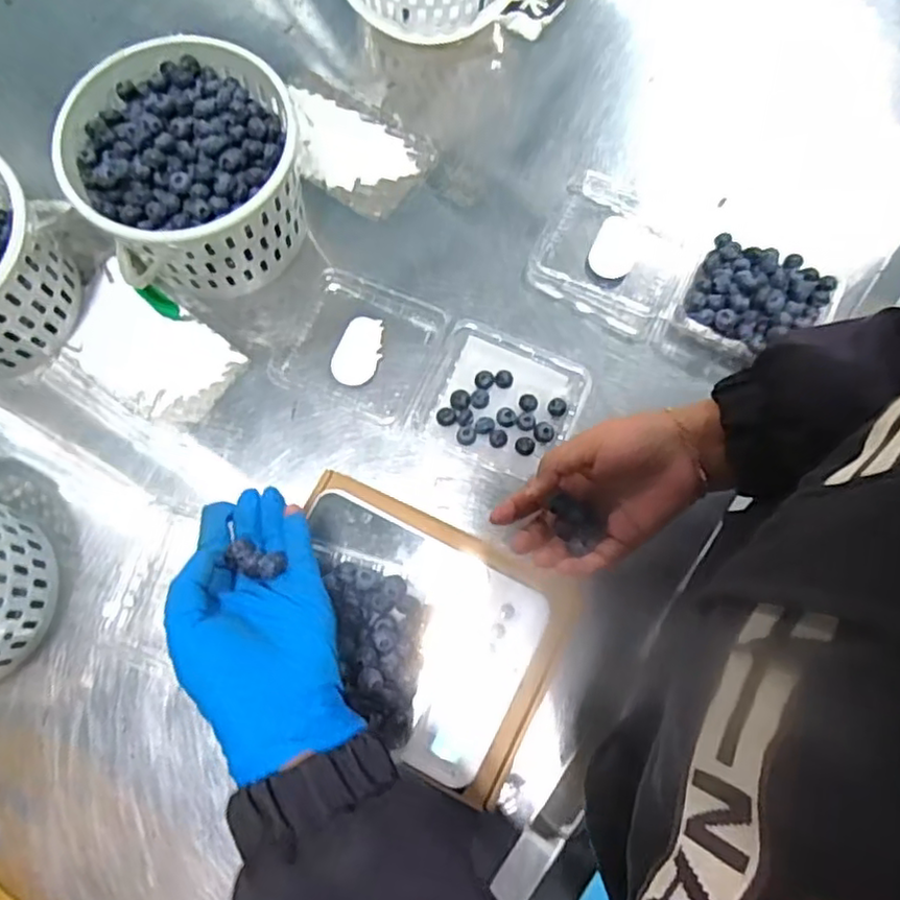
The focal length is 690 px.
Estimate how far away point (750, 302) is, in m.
0.572
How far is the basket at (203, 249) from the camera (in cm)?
57.0
